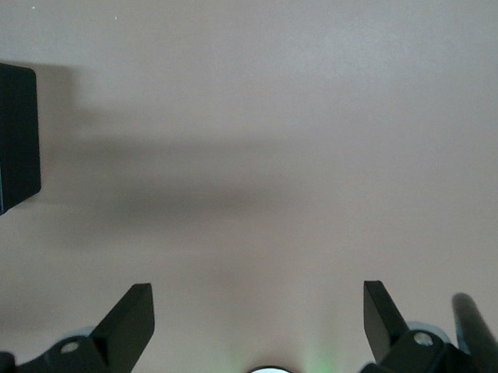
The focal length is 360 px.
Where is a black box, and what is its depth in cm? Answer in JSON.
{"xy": [12, 142], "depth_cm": 55.2}
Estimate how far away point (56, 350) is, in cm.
10.0
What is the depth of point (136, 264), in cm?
68.0
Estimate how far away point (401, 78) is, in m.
0.598
